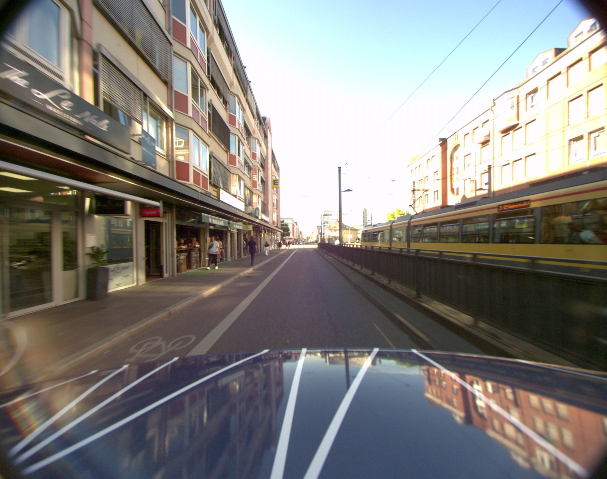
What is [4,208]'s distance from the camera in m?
3.97

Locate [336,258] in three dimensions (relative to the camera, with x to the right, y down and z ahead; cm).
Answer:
(220, 113, 1467)

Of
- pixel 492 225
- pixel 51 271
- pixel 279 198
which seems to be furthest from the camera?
pixel 279 198

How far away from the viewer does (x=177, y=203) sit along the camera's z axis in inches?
306

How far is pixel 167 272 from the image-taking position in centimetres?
860

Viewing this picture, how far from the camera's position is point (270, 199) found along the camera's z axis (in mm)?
30084

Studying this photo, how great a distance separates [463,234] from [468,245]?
0.60 metres

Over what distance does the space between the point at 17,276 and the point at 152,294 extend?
3054mm

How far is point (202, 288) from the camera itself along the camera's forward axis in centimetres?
759

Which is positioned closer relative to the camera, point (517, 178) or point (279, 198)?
point (517, 178)

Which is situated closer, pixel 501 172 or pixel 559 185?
pixel 559 185

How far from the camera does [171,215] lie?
28.6 feet

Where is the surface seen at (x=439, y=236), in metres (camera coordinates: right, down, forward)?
(7.88, -0.29, 12.46)

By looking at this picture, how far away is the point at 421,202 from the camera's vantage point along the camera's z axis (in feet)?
135

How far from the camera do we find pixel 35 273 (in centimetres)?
516

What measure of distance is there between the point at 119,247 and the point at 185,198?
2.59m

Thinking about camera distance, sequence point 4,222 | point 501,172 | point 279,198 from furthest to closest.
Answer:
point 279,198
point 501,172
point 4,222

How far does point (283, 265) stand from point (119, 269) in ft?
30.3

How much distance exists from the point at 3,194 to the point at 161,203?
3490mm

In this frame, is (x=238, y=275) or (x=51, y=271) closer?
(x=51, y=271)

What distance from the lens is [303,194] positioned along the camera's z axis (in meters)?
38.2

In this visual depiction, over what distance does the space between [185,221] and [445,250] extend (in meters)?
13.7

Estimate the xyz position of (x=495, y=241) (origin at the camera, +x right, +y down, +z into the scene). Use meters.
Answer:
(7.87, -0.03, 8.79)
